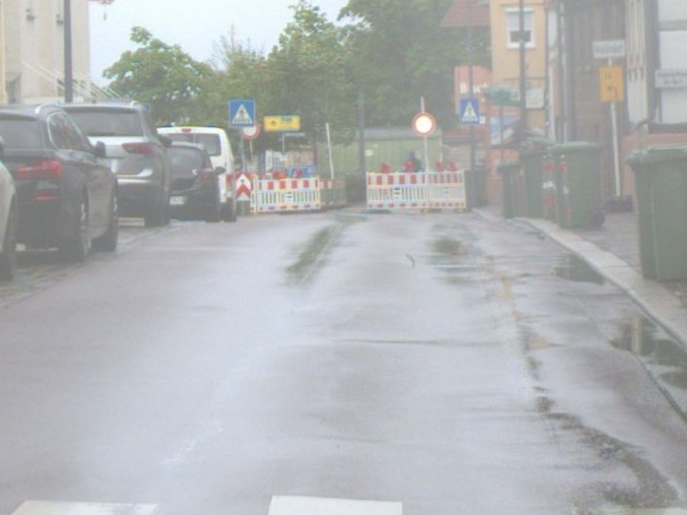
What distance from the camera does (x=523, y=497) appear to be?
42.2ft

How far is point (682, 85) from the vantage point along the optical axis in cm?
5838

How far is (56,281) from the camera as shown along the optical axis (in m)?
27.3

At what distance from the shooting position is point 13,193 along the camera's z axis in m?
26.0

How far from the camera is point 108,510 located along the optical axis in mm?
12671

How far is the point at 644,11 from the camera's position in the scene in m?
69.0
